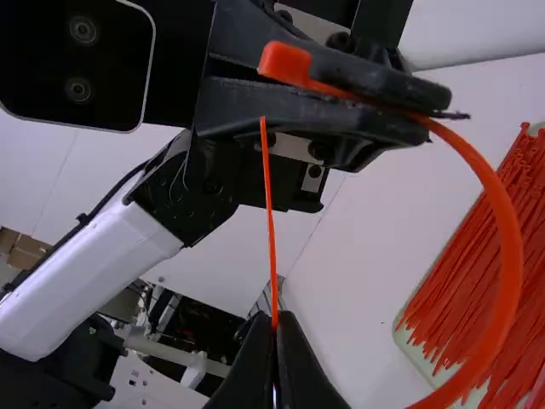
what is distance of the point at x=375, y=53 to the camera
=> It's about 11.0cm away.
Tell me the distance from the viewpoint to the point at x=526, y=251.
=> Somewhere near 39.4cm.
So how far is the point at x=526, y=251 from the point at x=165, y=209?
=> The distance is about 41.5cm.
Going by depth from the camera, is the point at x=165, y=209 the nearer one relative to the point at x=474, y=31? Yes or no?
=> Yes
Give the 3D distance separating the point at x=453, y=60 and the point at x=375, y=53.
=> It's about 73.8cm.
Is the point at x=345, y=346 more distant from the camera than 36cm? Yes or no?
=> Yes
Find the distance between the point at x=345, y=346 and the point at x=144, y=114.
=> The distance is about 57.7cm.
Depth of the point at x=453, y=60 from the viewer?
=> Somewhere near 70.4cm.
